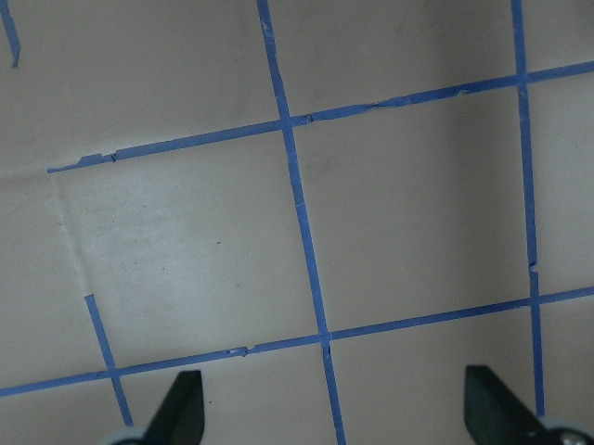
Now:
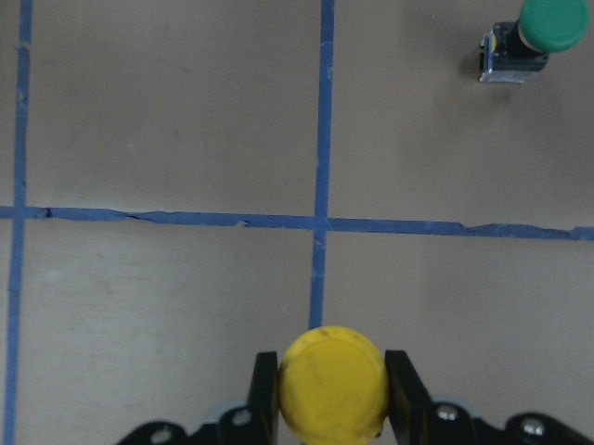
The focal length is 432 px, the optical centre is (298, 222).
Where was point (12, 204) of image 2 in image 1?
[279, 117]
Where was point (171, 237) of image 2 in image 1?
[409, 115]
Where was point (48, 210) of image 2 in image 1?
[310, 116]
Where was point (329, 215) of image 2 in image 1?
[527, 70]
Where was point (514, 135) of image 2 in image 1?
out of view
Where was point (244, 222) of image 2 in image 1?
[464, 91]
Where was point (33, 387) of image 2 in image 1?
[324, 251]
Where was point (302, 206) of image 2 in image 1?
[506, 67]
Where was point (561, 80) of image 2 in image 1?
out of view
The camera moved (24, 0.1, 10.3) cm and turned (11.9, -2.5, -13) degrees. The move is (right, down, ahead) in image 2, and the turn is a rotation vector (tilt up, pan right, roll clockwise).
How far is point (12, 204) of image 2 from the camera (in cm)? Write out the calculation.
Same point in image 1: (279, 117)
Lens distortion: small
With the camera's turn undone = (279, 117) rotated by (-11.9, 2.5, 13) degrees = (311, 209)
Shift in x = 311 − 12 = 299 px
Pixels from centre = 311 − 298 = 13 px
Depth = (focal length × move right − pixels from centre × move ahead) ÷ shift = (432 × 24 − 13 × 10.3) ÷ 299 = (10368 − 133.9) ÷ 299 = 10234.1 ÷ 299 = 34.2 cm
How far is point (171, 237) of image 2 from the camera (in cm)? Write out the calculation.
Same point in image 1: (409, 115)
Lens distortion: small
With the camera's turn undone = (409, 115) rotated by (-11.9, 2.5, 13) degrees = (437, 235)
Shift in x = 437 − 171 = 266 px
Pixels from centre = 437 − 298 = 139 px
Depth = (focal length × move right − pixels from centre × move ahead) ÷ shift = (432 × 24 − 139 × 10.3) ÷ 266 = (10368 − 1431.7) ÷ 266 = 8936.3 ÷ 266 = 33.6 cm
